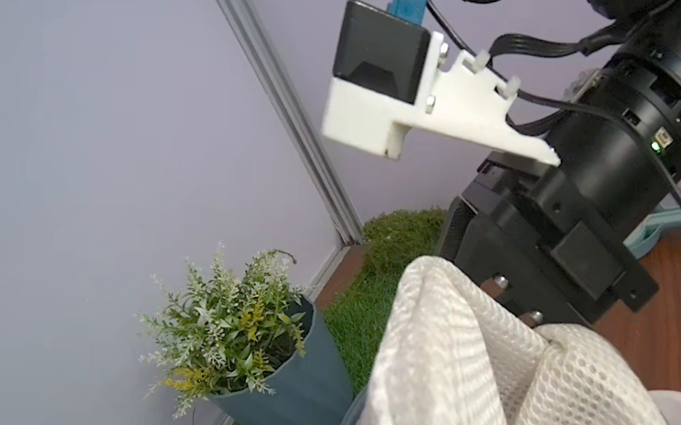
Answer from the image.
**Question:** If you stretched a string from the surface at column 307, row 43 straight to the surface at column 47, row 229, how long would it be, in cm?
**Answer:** 36.2

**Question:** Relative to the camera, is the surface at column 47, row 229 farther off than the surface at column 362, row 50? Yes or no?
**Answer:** Yes.

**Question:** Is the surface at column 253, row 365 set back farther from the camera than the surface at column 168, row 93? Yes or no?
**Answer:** No.

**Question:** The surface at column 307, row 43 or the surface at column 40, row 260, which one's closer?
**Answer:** surface at column 40, row 260

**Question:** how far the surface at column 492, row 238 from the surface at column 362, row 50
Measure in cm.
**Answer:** 8.0

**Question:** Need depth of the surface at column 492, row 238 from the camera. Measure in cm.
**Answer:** 18.5

